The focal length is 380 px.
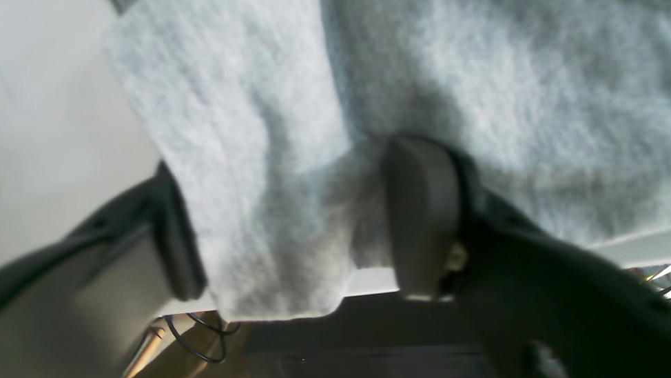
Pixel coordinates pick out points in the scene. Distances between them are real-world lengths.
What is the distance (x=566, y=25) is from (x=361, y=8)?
0.050m

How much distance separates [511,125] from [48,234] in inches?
7.77

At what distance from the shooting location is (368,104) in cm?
10.6

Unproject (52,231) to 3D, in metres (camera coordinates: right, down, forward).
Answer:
(-0.133, 0.020, 0.167)

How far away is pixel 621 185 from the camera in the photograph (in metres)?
0.099

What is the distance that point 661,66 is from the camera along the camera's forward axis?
0.101 metres

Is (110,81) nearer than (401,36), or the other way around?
(401,36)

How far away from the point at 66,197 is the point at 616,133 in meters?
0.201

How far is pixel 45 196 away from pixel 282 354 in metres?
0.442

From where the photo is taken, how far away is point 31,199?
16.3cm

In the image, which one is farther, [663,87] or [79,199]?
[79,199]

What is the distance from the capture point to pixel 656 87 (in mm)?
102

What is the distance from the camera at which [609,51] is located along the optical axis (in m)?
0.093

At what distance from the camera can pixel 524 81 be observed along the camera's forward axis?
3.84 inches

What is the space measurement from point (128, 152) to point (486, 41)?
0.433ft

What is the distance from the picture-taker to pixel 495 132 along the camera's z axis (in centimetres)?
10.0

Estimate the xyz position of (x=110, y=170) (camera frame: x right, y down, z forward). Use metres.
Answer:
(-0.093, -0.008, 0.149)

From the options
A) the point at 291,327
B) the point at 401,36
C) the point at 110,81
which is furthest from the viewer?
the point at 291,327

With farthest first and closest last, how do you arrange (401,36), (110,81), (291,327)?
1. (291,327)
2. (110,81)
3. (401,36)

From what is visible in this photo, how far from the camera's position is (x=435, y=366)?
488mm

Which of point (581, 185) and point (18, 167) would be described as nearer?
point (581, 185)

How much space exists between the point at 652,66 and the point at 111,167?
0.597ft

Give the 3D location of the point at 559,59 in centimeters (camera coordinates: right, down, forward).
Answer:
(5.5, -3.2, 9.5)
